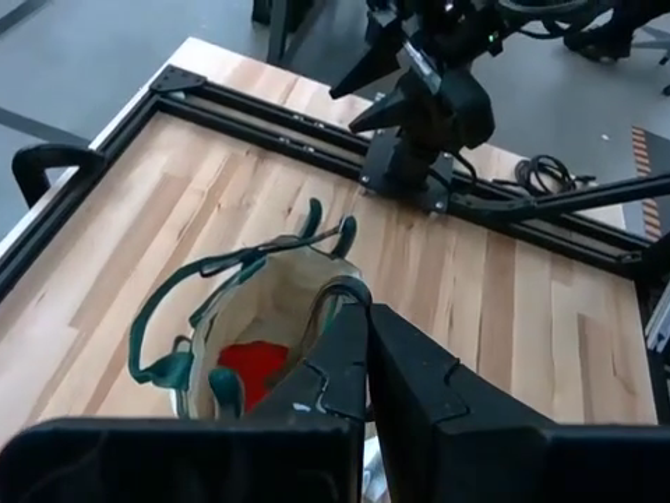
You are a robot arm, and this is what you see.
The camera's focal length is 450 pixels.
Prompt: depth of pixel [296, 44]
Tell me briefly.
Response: 80.0 inches or so.

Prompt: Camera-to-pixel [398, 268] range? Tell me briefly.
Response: 22.9 inches, roughly.

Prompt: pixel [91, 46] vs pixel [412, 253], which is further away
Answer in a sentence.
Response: Pixel [91, 46] is more distant.

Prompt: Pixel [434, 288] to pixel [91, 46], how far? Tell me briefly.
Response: 77.7 inches

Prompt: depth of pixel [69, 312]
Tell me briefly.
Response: Roughly 17.7 inches.

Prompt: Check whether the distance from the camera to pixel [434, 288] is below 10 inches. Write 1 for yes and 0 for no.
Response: 0

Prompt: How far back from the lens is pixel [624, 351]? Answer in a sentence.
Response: It's roughly 23.2 inches from the lens.

